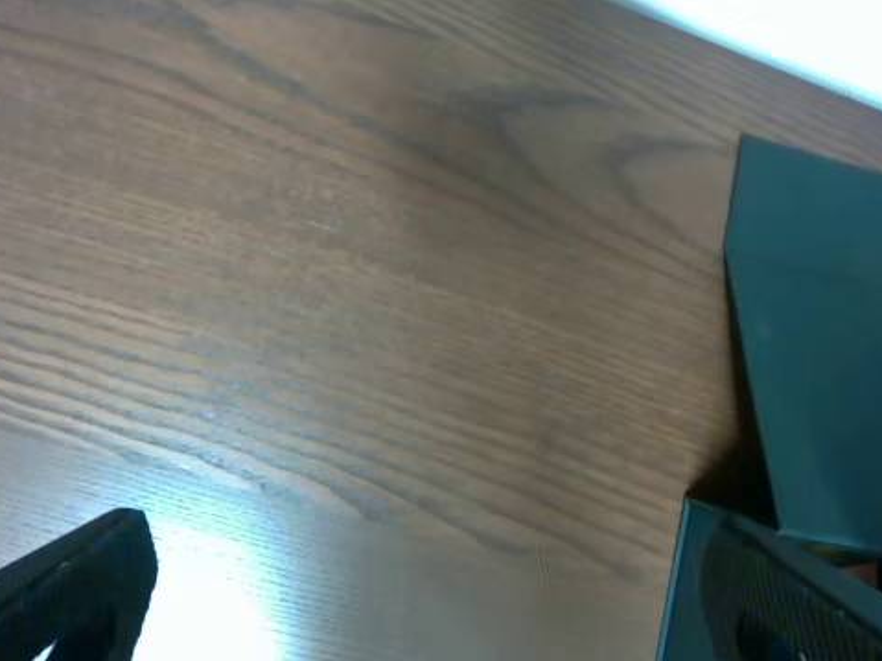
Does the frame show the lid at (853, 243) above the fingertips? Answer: Yes
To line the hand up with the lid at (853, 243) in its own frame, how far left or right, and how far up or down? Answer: Right 0.297 m, down 0.054 m
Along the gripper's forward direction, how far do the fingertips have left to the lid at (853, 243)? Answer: 0.323 m
